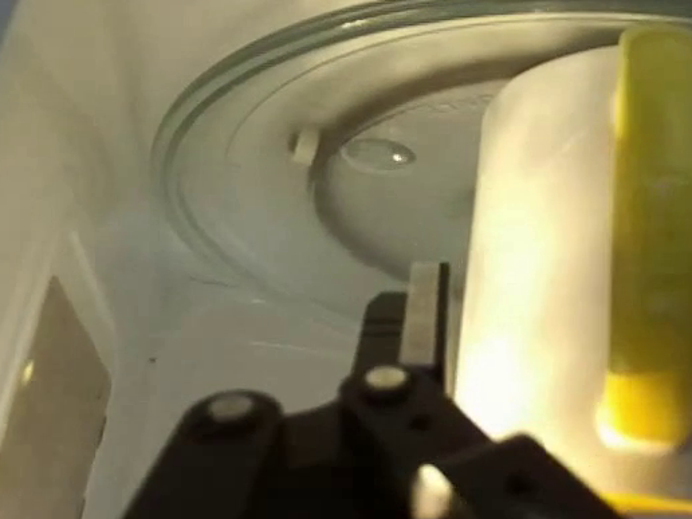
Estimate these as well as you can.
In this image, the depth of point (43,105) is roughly 0.18 m.
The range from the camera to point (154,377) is 0.39 m.
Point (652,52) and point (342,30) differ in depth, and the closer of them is point (652,52).
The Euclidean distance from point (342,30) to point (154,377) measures 0.23 m.
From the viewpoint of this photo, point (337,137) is 0.26 m away.
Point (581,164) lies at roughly 0.18 m from the camera.
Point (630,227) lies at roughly 0.15 m from the camera.
